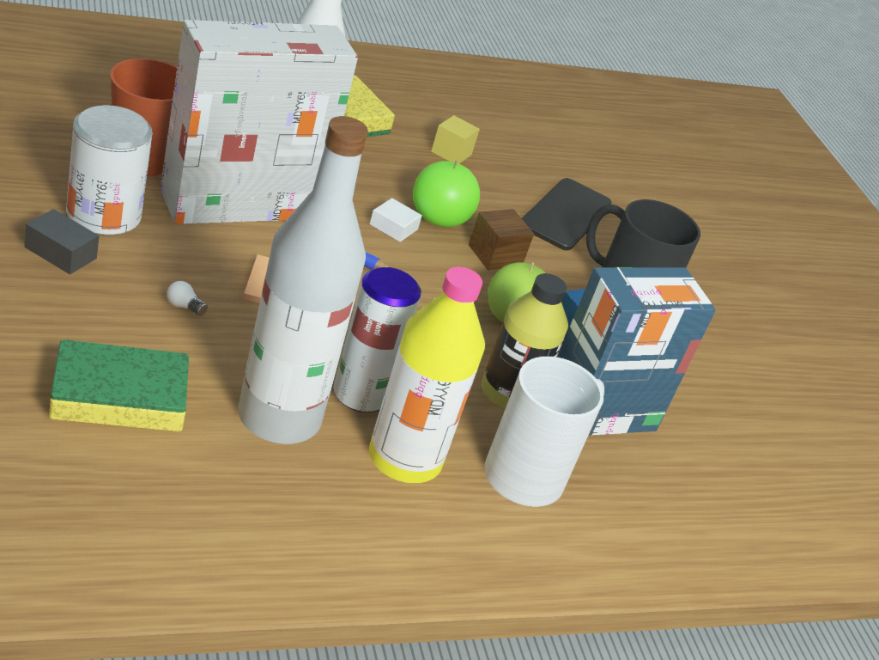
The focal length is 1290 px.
Comparing the surface at <586, 128> with the can at <108, 169>, the object at greater depth is the surface at <586, 128>.
From the lens, the mug at <541, 433> is about 1.09 m away.
Measured from the camera, the cube at <500, 238> is 1.38 m away.
